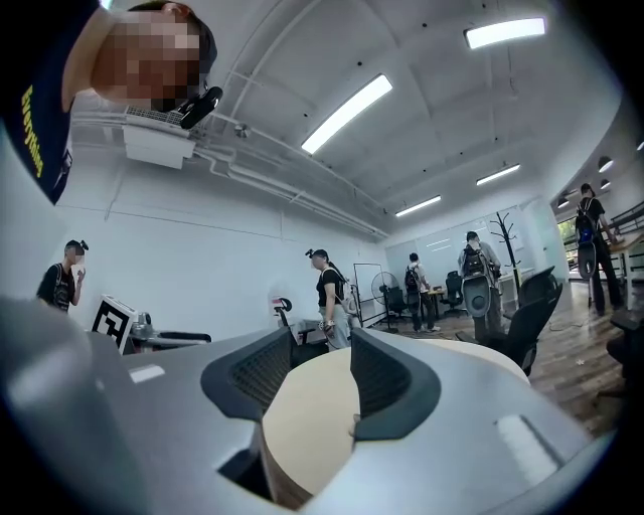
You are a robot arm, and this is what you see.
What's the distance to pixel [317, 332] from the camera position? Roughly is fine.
203 centimetres.

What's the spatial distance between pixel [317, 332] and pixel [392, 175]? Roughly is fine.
394 centimetres.

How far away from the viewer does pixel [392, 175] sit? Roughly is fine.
343 centimetres.

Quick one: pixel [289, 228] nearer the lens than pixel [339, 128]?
No.

